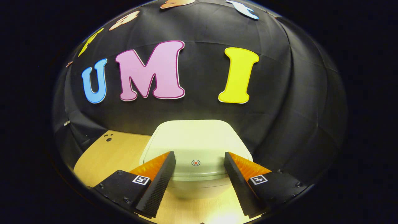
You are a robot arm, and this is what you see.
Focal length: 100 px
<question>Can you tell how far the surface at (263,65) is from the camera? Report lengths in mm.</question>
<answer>340 millimetres, roughly.</answer>
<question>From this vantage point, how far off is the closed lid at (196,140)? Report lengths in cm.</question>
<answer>Roughly 20.4 centimetres.</answer>
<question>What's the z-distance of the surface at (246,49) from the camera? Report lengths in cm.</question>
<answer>Roughly 30.2 centimetres from the viewpoint.</answer>
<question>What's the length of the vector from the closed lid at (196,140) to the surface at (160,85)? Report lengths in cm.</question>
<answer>That's roughly 33.3 centimetres.</answer>
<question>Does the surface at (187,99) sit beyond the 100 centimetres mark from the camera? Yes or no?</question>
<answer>No.</answer>
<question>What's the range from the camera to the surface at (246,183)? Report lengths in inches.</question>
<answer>It's about 2.5 inches away.</answer>
